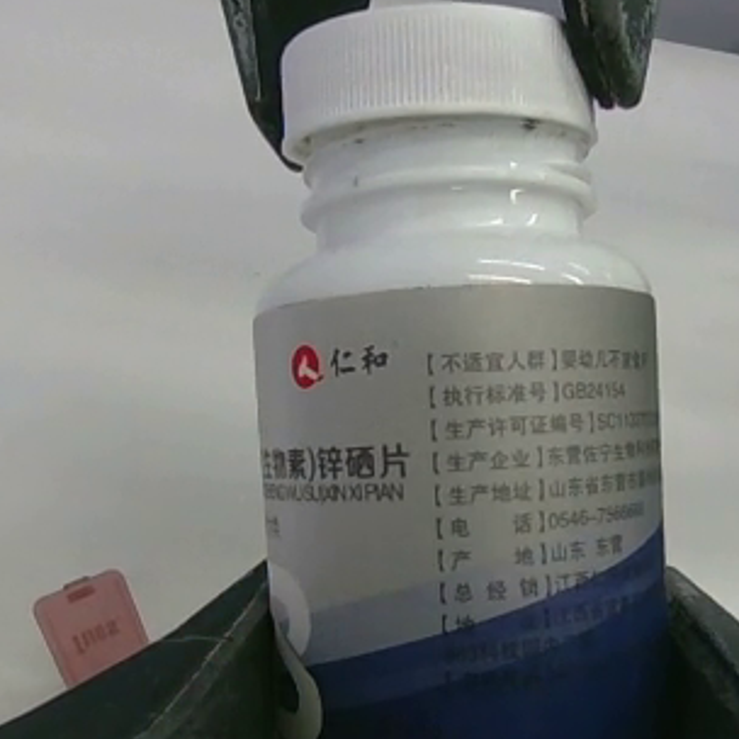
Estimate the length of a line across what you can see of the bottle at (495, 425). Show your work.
Actual size ≈ 4.7 cm
Edges: (261, 436), (657, 418)
Size in pixels = √((657 - 261)² + (436 - 418)²) = 396 px
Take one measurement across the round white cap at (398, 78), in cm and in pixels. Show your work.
Actual size ≈ 3.3 cm
Edges: (282, 88), (575, 63)
Size in pixels = √((575 - 282)² + (88 - 63)²) = 294 px
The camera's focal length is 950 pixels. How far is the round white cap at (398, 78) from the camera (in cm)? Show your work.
Depth = focal length × actual size / size in pixels = 950 × 3.3 / 294 = 10.7 cm
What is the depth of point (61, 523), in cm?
36.3
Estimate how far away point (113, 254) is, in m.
0.452
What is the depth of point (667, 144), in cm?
57.2
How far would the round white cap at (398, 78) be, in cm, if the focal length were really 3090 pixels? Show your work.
Depth = focal length × actual size / size in pixels = 3090 × 3.3 / 294 = 34.7 cm
